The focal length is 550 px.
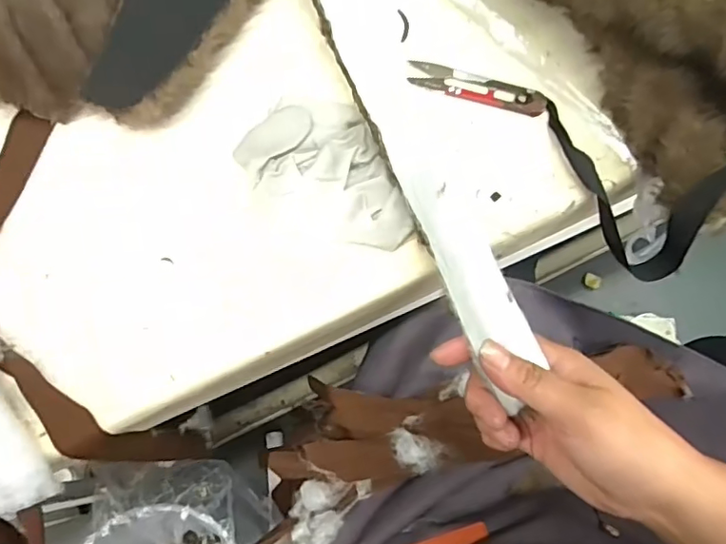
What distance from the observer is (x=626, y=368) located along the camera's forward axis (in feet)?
1.789

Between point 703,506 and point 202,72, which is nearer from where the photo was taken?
point 703,506

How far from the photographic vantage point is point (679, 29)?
1.020 feet

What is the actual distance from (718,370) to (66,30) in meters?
0.645

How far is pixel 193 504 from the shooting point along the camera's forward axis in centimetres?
75.8

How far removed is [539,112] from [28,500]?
394mm

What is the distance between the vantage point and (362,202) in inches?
14.19

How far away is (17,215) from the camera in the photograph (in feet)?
1.222

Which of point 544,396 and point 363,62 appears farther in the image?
point 363,62

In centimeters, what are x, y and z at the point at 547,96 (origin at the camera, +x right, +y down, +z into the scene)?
(12.9, -12.3, 38.4)

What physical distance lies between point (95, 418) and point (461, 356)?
0.727 ft

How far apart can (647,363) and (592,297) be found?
2.005ft

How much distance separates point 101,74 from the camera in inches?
15.08

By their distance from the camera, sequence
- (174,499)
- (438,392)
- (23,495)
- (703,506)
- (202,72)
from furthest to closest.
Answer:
1. (174,499)
2. (438,392)
3. (202,72)
4. (23,495)
5. (703,506)

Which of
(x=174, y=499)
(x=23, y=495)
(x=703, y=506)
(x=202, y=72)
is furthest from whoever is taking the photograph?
(x=174, y=499)

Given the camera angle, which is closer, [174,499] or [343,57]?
[343,57]

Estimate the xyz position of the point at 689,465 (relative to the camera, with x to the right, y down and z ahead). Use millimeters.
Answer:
(157, 93, 263)

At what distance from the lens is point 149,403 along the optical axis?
33.1 cm

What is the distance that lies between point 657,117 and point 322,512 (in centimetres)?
36.3

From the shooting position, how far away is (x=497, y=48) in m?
0.402

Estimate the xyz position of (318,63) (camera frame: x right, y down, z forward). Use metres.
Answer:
(-0.033, -0.152, 0.399)

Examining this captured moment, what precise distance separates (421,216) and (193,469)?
0.638 meters

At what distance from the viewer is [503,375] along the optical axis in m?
0.281
